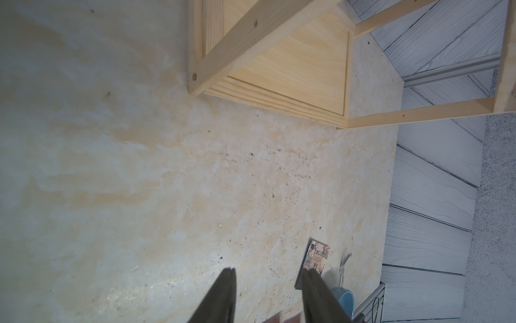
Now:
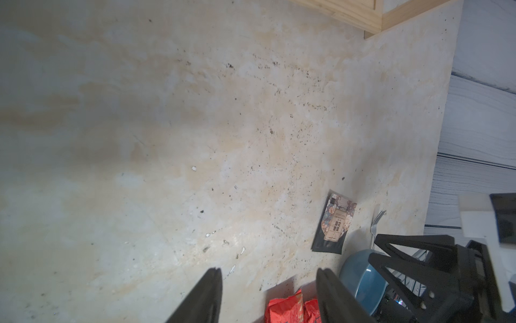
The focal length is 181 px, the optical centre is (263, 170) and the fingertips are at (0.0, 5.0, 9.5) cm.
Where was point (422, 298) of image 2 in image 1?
out of view
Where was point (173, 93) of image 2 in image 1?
[215, 174]
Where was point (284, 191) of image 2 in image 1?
[278, 240]
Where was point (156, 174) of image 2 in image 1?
[195, 231]
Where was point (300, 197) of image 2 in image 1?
[289, 244]
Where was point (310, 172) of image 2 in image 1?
[297, 224]
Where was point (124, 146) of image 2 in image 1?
[179, 211]
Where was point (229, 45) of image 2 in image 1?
[252, 141]
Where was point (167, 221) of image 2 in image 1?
[197, 266]
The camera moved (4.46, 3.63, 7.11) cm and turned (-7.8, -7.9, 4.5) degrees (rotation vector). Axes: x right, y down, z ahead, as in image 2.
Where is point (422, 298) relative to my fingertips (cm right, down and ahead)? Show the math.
Same point in image 1: out of view, so can't triangulate
Estimated depth: about 19.1 cm
Right of the camera: about 16.9 cm
Down from the camera: about 12.6 cm
Offset = (right, down, depth) - fingertips = (16.9, 12.6, 19.1) - (0.0, 5.0, 9.5) = (16.9, 7.6, 9.6) cm
Is that point where the fingertips would close? no
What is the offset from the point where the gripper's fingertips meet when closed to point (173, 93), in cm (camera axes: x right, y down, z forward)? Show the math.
Same point in image 1: (215, 174)
Lens distortion: small
Without the rotation = (215, 174) rotated by (7.8, 7.9, -4.5) degrees = (240, 152)
Shift in x = 240 - 173 = 67 px
Pixels from centre = 240 - 263 = -23 px
Depth = (focal length * move right - pixels from centre * move ahead) / shift = (181 * 4.46 - (-23) * 7.11) / 67 = (807.26 - (-163.53)) / 67 = 970.79 / 67 = 14.5 cm
Right of the camera: about -7.3 cm
Down from the camera: about -5.8 cm
Offset = (right, down, depth) - fingertips = (-7.3, -5.8, 14.5) - (0.0, 5.0, 9.5) = (-7.3, -10.8, 5.0) cm
Is that point where the fingertips would close? no
